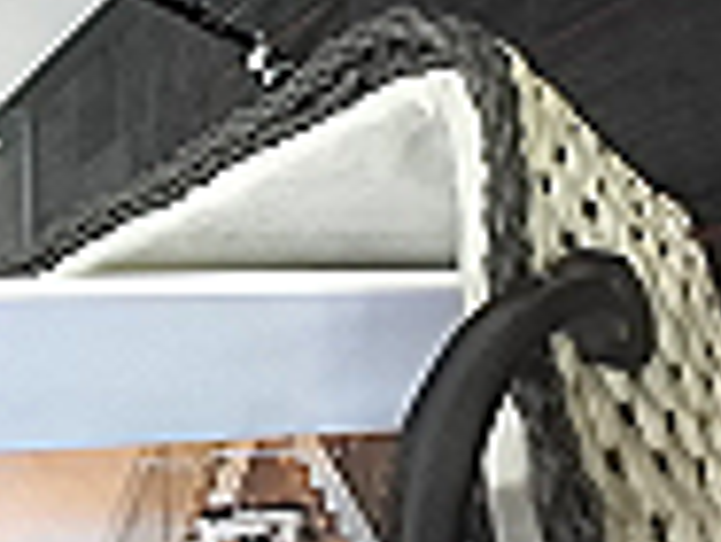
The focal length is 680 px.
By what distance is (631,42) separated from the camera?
90.7 cm

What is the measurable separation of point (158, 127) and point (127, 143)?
4.94 inches

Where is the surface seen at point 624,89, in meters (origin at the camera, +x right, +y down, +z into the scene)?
(0.332, -0.233, 0.906)

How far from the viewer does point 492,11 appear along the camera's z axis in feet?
3.40

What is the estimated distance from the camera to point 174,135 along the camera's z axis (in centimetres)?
148.9

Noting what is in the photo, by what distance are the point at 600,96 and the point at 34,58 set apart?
1451 mm

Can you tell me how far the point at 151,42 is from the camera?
1.58m

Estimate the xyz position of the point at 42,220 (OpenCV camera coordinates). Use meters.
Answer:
(-0.903, -0.143, 1.829)

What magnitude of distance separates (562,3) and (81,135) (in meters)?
1.28

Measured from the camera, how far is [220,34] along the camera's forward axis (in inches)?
45.26

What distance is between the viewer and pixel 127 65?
1632 millimetres

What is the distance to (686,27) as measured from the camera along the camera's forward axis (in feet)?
2.85

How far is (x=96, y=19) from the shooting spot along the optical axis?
1621 mm

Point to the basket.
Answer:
(616, 360)
